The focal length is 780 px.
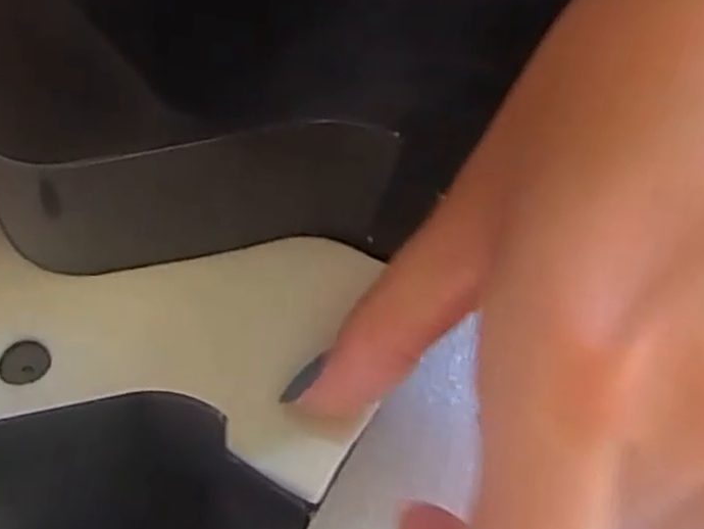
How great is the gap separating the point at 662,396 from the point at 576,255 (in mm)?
20

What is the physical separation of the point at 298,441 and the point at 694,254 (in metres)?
0.078

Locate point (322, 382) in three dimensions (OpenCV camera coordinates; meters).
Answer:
(-0.007, 0.023, 0.153)

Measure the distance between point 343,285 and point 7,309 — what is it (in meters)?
0.074

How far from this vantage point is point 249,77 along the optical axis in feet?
0.658

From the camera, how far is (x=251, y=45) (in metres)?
0.199

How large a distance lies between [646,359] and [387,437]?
0.066 meters

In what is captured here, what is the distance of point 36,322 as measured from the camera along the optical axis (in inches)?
6.31

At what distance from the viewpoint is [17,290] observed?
6.39 inches

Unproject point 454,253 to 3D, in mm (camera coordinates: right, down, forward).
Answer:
(16, -2, 141)

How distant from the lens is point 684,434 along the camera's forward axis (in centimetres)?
11.4

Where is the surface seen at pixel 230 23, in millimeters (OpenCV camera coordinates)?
(-32, -63, 199)

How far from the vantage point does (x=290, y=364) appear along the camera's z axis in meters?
0.163

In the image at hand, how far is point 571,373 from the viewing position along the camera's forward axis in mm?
112

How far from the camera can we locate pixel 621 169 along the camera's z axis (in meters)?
0.117

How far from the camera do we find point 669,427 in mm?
113
